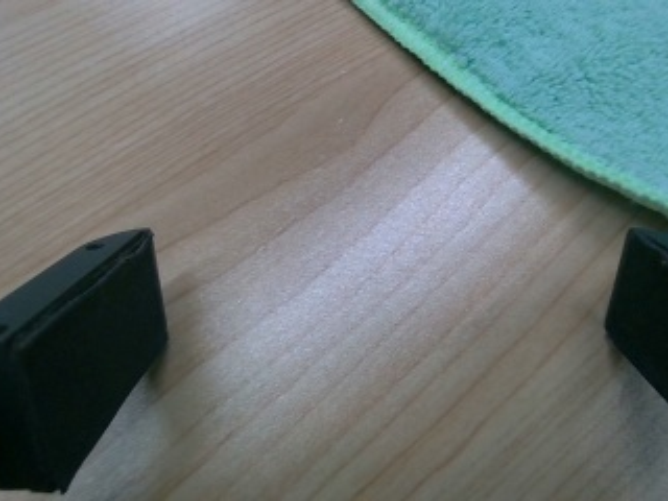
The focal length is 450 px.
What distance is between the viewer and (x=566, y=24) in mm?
121

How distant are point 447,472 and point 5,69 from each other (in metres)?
0.150

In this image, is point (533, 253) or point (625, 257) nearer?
point (625, 257)

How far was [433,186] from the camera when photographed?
0.355 ft

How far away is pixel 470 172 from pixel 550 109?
0.029 m

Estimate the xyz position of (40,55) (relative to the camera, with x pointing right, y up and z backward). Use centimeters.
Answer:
(-8.1, 5.4, -12.9)

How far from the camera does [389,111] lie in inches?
4.61

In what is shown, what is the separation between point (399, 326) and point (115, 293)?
0.179ft

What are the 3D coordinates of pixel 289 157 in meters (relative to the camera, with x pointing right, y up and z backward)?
(-0.011, 0.023, -0.113)

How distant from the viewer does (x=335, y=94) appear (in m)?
0.120

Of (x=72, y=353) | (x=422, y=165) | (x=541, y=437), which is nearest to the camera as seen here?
(x=72, y=353)

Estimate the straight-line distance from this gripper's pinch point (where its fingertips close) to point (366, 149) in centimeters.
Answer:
2.8

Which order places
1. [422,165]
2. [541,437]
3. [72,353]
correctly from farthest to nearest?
[422,165], [541,437], [72,353]

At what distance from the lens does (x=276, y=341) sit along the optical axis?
96 millimetres

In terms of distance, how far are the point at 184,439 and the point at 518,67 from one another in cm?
12.0

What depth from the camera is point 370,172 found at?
0.363 feet

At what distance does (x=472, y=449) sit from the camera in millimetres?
86

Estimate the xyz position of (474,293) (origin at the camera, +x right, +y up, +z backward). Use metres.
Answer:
(0.031, -0.009, -0.098)

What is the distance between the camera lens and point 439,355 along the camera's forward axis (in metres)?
0.093

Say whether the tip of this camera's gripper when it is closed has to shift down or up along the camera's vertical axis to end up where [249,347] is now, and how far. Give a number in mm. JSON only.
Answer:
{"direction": "down", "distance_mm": 18}

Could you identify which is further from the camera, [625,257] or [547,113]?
[547,113]

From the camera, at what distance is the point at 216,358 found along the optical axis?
95mm

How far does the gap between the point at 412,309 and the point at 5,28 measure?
0.139 m

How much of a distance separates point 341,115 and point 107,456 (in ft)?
0.301

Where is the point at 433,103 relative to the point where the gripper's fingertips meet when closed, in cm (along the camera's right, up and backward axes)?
(1.0, 4.1, -0.7)

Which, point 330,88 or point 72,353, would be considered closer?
point 72,353

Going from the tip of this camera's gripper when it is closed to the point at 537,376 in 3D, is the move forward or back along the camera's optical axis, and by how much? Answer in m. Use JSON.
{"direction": "back", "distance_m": 0.020}
